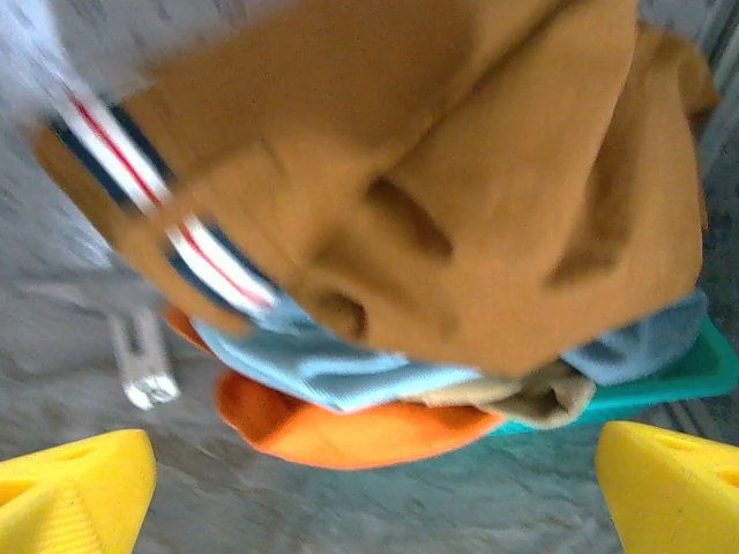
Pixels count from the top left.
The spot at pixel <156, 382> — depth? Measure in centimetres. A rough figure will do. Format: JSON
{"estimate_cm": 40}

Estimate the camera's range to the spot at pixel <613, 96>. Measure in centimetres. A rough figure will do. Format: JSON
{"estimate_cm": 17}

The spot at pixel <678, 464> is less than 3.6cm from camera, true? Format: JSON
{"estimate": false}

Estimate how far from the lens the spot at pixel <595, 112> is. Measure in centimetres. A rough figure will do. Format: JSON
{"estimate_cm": 16}

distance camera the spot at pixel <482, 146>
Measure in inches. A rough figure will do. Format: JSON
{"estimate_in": 6}

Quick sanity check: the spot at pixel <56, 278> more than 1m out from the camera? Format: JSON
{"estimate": false}

